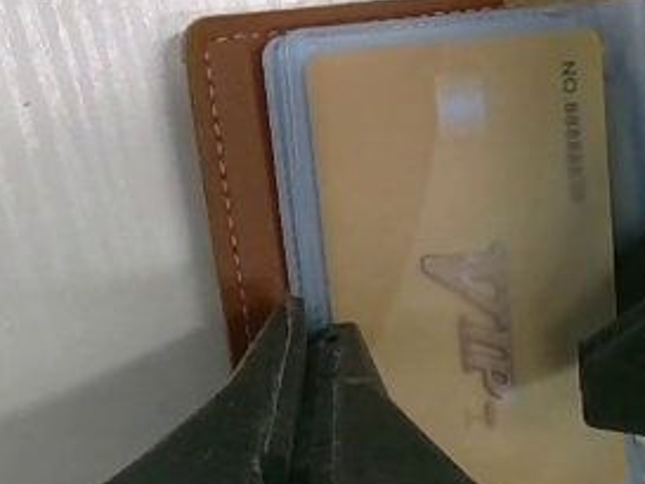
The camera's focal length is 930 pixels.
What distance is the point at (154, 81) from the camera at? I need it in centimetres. ~14.9 cm.
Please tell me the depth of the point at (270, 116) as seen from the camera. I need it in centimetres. ~14.8 cm.
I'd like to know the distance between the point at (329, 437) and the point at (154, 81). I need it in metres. ~0.076 m.
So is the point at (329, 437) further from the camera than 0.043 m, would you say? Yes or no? Yes.
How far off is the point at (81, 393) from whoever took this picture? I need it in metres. ~0.148 m.
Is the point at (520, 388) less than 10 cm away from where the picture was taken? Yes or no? No.
